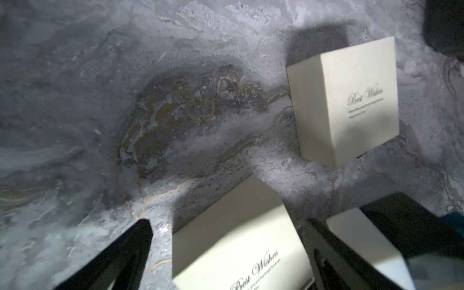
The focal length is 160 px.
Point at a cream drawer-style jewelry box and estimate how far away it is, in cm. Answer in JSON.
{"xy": [344, 91], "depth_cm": 11.8}
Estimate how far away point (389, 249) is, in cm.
10.3
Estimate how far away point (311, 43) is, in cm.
14.6
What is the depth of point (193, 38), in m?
0.11
